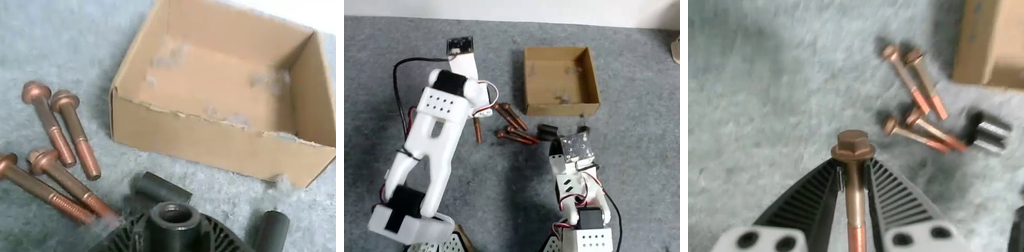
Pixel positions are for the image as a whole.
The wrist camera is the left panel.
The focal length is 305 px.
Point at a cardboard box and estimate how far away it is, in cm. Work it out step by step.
Pixel: (203, 142)
Endpoints: (123, 62), (335, 114)
Apparent span = sqrt((335 - 123)^2 + (114 - 62)^2) = 218 px
Real span: about 14.9 cm
Depth = focal length * real span / apparent span = 305 * 14.9 / 218 = 20.8 cm
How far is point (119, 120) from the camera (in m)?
0.202
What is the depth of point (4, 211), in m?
0.177
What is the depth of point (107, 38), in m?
0.300
